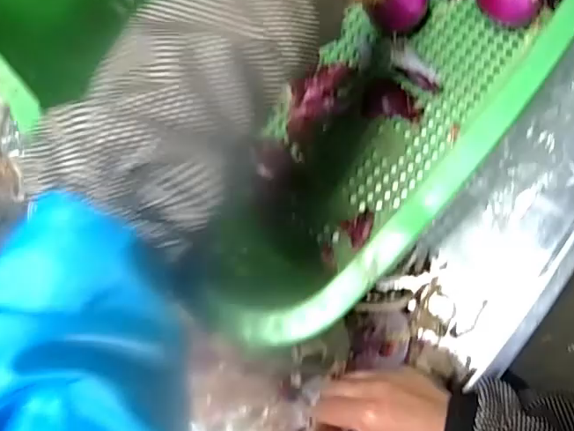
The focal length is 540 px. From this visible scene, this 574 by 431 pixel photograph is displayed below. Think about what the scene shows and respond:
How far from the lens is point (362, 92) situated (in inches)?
23.40

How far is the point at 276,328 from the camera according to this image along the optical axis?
304 millimetres

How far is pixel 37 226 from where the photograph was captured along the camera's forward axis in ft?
0.759

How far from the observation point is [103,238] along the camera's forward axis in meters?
0.235

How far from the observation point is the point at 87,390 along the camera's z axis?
20.0 cm

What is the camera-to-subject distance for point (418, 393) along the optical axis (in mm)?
403

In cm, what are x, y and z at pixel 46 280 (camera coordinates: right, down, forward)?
(-10.7, 3.1, 22.5)

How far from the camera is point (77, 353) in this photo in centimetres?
20.5

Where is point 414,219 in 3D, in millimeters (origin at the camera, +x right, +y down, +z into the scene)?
(69, 3, 288)

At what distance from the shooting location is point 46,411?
19.5 cm

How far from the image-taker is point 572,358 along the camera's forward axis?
110.9 cm

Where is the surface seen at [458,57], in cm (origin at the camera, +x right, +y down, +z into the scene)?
(19.8, -17.4, 57.5)
